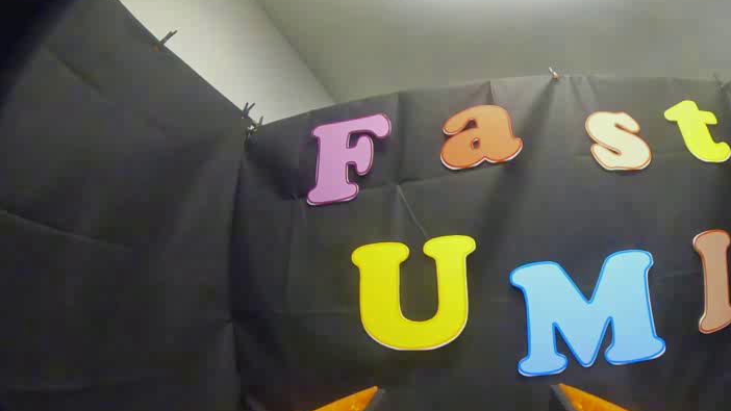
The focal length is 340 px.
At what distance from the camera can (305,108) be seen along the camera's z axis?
184.3cm

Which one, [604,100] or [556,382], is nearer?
[556,382]

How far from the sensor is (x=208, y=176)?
937 millimetres

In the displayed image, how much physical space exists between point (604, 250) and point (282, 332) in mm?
835

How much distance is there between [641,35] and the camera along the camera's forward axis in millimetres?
1159

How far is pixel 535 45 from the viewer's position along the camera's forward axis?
4.928 ft

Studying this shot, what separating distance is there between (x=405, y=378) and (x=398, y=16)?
180.7cm

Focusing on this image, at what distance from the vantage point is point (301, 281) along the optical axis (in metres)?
0.860

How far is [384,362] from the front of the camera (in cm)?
71.0

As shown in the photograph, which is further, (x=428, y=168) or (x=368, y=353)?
(x=428, y=168)

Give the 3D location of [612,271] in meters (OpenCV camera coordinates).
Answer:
(0.543, 0.156, 0.600)

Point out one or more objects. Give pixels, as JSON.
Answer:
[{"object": "plain white room wall", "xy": [215, 35]}]

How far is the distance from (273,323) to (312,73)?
171.4 centimetres

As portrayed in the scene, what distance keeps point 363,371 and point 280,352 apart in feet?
0.791

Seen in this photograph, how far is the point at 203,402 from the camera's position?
0.649 meters

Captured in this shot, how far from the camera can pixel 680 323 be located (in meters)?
0.488

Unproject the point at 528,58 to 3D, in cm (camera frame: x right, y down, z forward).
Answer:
(81.5, -99.2, 160.7)

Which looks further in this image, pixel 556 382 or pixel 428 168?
pixel 428 168
